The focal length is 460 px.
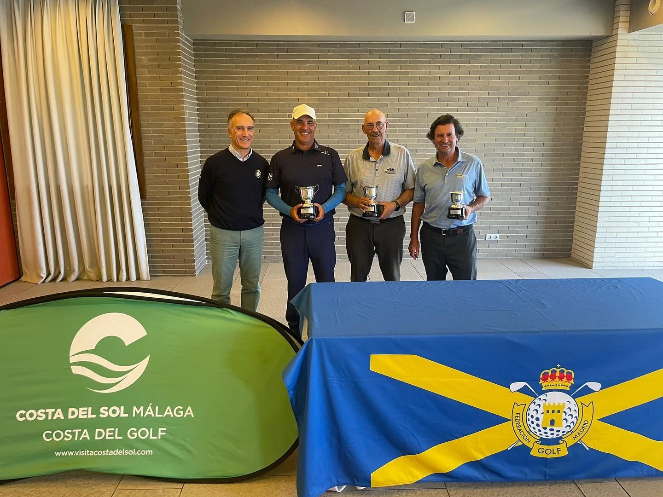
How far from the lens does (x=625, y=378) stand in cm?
187

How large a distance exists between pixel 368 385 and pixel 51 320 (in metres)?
1.37

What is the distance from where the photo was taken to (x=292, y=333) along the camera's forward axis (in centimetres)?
205

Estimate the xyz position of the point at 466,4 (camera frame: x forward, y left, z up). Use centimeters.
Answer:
(486, -144, 261)

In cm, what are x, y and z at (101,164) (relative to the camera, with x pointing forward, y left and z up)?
(468, 237, 86)

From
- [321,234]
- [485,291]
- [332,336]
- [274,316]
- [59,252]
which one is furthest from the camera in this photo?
[59,252]

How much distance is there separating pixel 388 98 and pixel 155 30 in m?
2.63

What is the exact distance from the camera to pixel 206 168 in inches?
122

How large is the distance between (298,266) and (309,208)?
49cm

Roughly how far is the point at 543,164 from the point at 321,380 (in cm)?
498

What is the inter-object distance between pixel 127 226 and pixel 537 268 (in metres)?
4.67

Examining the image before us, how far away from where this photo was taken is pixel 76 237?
16.0 feet

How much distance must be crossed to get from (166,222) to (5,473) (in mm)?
3326

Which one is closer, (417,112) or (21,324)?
(21,324)

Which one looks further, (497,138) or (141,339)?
(497,138)

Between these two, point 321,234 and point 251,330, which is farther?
point 321,234

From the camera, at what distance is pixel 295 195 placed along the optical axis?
3117 mm

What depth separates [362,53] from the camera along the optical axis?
5301mm

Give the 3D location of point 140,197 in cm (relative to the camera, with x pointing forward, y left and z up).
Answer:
(486, 204, 55)

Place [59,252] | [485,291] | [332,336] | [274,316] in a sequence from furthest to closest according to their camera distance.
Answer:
[59,252] > [274,316] > [485,291] > [332,336]

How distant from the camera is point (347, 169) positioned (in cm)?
335

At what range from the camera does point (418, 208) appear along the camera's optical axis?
10.8ft

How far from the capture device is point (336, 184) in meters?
3.22
